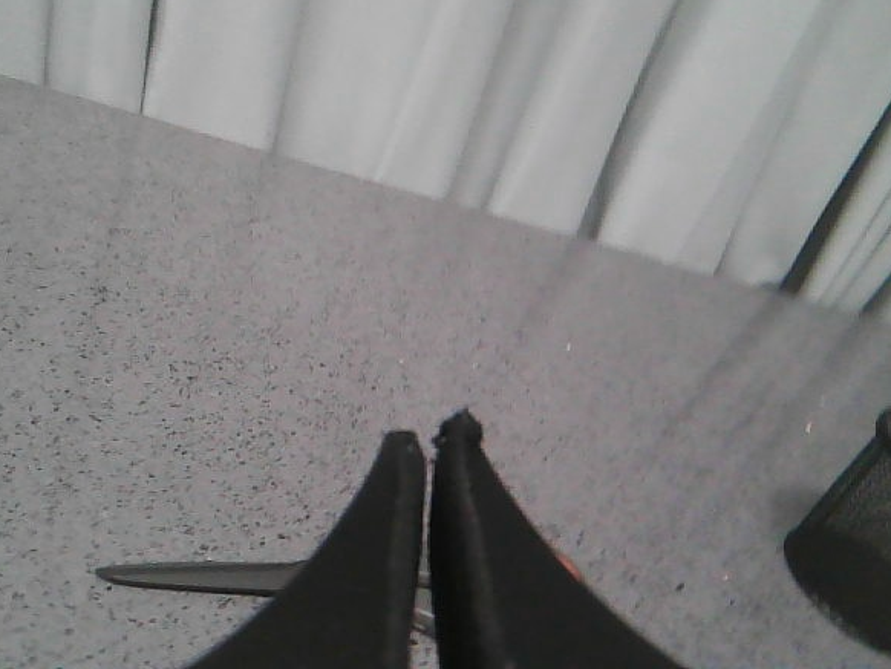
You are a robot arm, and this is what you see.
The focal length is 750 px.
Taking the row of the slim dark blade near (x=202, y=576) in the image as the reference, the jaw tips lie above it.
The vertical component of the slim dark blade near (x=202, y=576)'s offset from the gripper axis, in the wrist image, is 14 centimetres down.
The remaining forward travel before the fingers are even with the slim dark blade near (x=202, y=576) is 14 centimetres.
